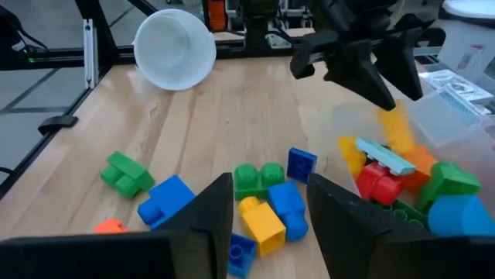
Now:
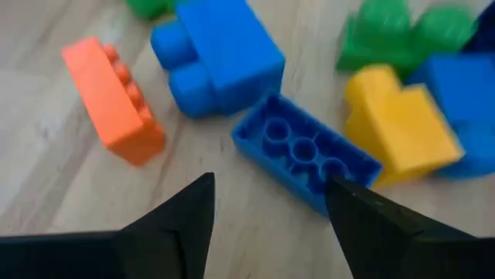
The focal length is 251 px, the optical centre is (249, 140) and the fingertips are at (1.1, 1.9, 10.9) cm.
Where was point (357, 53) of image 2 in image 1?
[240, 191]
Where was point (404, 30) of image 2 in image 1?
[256, 177]
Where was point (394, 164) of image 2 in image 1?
[257, 240]
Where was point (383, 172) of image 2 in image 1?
[258, 245]
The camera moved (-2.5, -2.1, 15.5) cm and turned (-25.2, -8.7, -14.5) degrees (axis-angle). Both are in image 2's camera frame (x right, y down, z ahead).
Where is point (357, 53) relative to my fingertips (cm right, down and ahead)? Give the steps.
In image 1: (240, 191)
Lens distortion: small
With the camera's turn undone = (240, 191) rotated by (25.2, 8.7, 14.5) degrees = (280, 81)
Shift in x = 280 − 357 = -77 px
Pixels from centre = 280 − 249 = 31 px
Depth = (focal length × move right − pixels from centre × move ahead) / shift = (251 × (-2.5) − 31 × 15.5) / (-77) = (-627.5 − 480.5) / (-77) = -1108 / (-77) = 14.4 cm
Right of the camera ≈ 6.3 cm
Down from the camera ≈ -5.1 cm
Offset = (right, down, depth) − fingertips = (6.3, -5.1, 14.4) − (1.1, 1.9, 10.9) = (5.2, -7.0, 3.5) cm
Between the fingers? no
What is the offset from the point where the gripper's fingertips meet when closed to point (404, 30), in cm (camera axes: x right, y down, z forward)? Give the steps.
In image 1: (256, 177)
Lens distortion: small
With the camera's turn undone = (256, 177) rotated by (25.2, 8.7, 14.5) degrees = (300, 71)
Shift in x = 300 − 404 = -104 px
Pixels from centre = 300 − 249 = 51 px
Depth = (focal length × move right − pixels from centre × move ahead) / shift = (251 × (-2.5) − 51 × 15.5) / (-104) = (-627.5 − 790.5) / (-104) = -1418 / (-104) = 13.6 cm
Right of the camera ≈ 8.5 cm
Down from the camera ≈ -6.1 cm
Offset = (right, down, depth) − fingertips = (8.5, -6.1, 13.6) − (1.1, 1.9, 10.9) = (7.4, -8.0, 2.7) cm
Between the fingers? no
